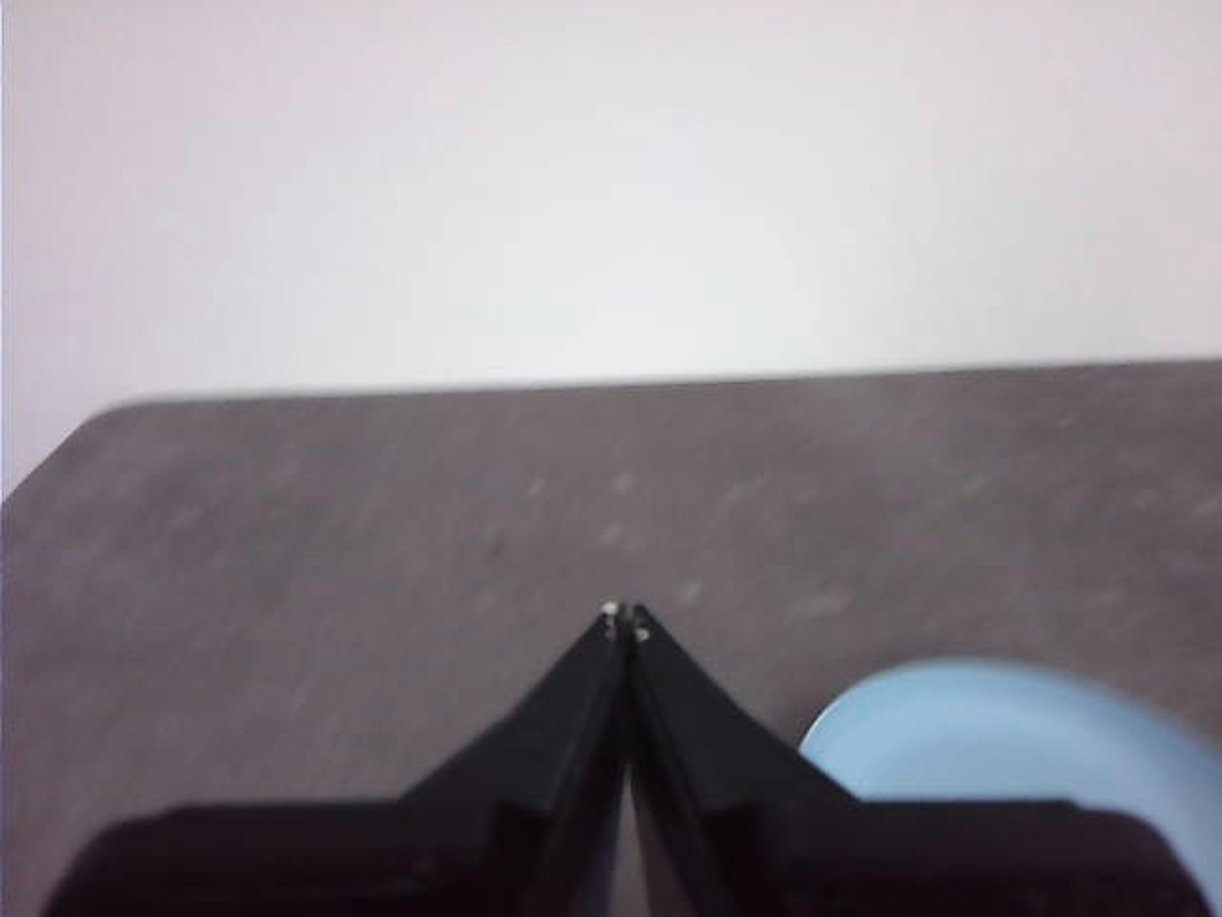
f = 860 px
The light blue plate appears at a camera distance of 42.0 centimeters.
